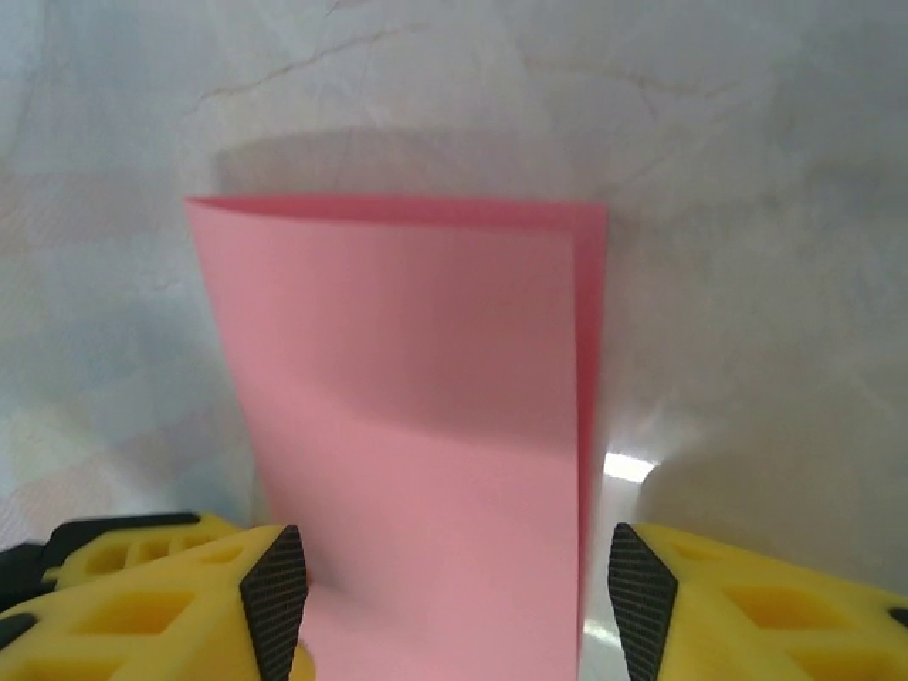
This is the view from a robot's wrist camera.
1. Looking at this frame, how far are the fingertips from the pink paper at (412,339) (cm)? Digits only.
4.0
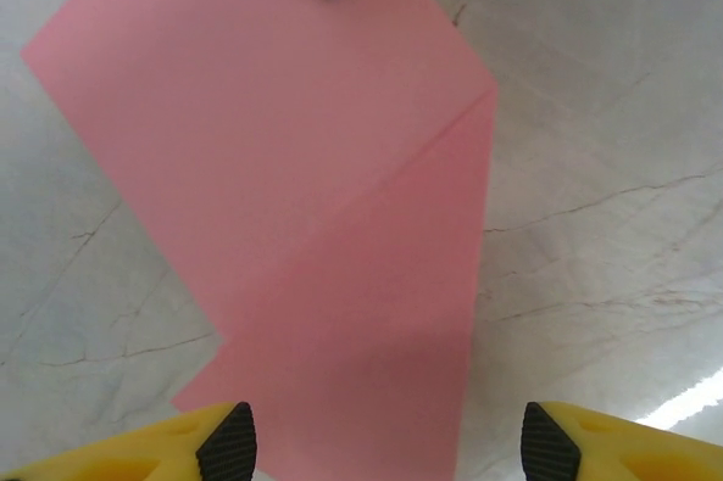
2. Looking at this frame, how far are the fingertips from the pink paper at (294,140) (cm)? Digits only.
8.4
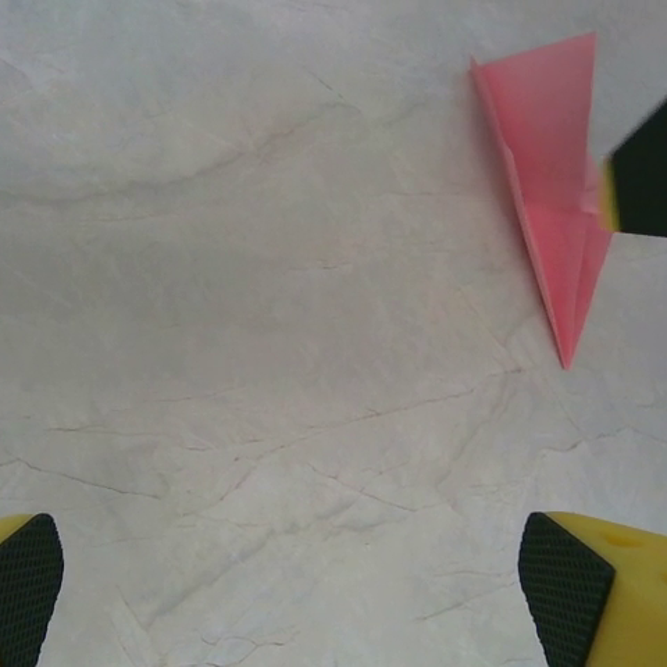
3. Looking at this frame, how far are the fingertips from the pink paper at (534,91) (cm)? Digits only.
37.0
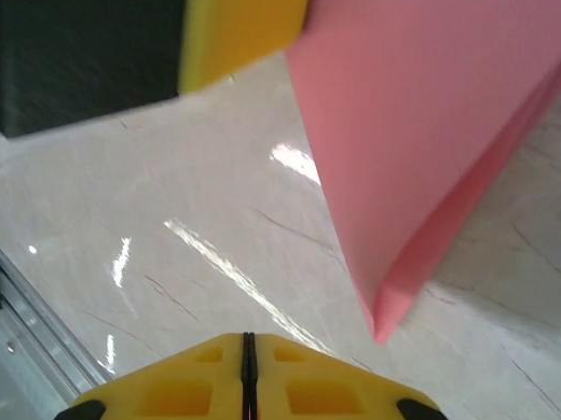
4. Looking at this frame, how far are the fingertips from the pink paper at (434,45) (cm)? Digits only.
7.7
